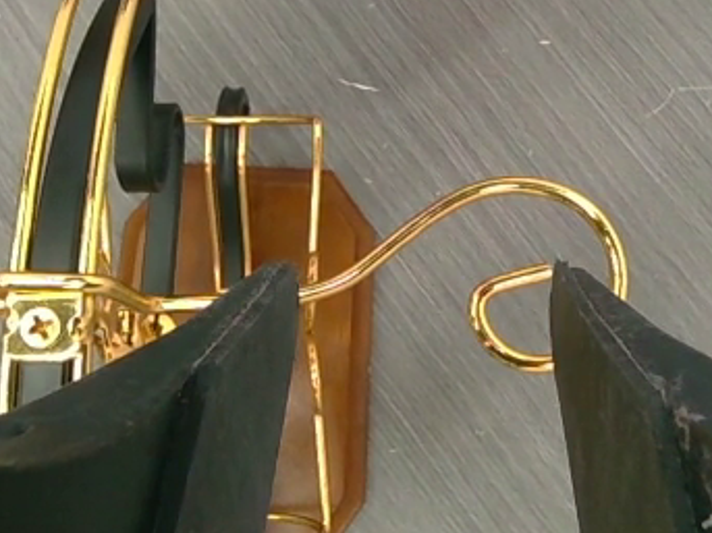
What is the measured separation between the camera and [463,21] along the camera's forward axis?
504mm

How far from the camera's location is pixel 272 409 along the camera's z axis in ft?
0.436

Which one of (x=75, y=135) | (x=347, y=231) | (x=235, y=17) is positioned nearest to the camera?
(x=75, y=135)

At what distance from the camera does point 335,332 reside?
44.8cm

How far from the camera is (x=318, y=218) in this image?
46.6 cm

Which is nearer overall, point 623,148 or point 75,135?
point 75,135

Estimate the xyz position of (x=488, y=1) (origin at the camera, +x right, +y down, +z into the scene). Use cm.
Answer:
(8.5, -17.1, 50.7)

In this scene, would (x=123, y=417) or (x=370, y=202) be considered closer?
(x=123, y=417)

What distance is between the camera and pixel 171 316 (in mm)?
203

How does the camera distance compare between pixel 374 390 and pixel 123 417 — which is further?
pixel 374 390

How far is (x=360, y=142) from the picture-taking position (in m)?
0.486

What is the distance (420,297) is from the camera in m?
0.469

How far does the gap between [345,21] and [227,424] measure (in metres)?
0.433

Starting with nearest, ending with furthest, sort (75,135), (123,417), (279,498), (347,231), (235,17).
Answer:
1. (123,417)
2. (75,135)
3. (279,498)
4. (347,231)
5. (235,17)

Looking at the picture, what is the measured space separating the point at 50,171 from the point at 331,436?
28.4 cm

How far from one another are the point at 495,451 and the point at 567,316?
338 mm

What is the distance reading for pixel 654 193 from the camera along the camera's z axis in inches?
19.03

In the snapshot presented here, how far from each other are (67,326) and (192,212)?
29.8cm

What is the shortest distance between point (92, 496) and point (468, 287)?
41.3 cm

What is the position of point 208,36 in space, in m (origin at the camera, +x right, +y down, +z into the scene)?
(-0.090, -0.141, 0.498)

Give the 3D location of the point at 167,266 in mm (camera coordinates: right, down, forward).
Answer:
(-58, -1, 262)

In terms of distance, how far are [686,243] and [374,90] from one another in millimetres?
211

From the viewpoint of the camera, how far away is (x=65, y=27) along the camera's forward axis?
0.194 meters
